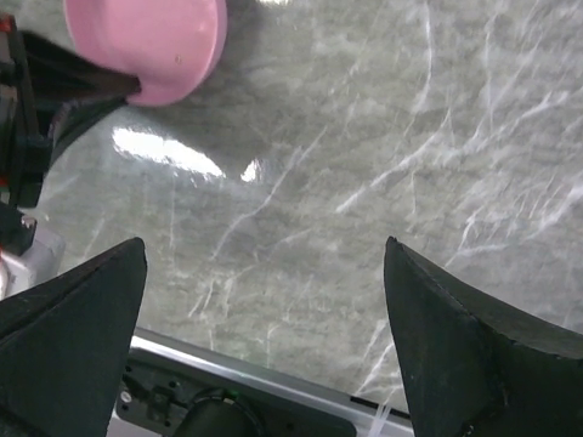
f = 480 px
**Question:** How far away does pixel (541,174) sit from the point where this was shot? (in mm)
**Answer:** 291 millimetres

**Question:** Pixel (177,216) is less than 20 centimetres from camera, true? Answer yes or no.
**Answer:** no

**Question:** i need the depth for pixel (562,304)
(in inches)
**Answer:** 12.2 inches

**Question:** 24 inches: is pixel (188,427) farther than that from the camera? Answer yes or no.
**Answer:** no

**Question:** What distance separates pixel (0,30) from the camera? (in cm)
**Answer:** 23.7 centimetres

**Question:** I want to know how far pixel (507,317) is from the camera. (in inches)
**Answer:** 3.5 inches

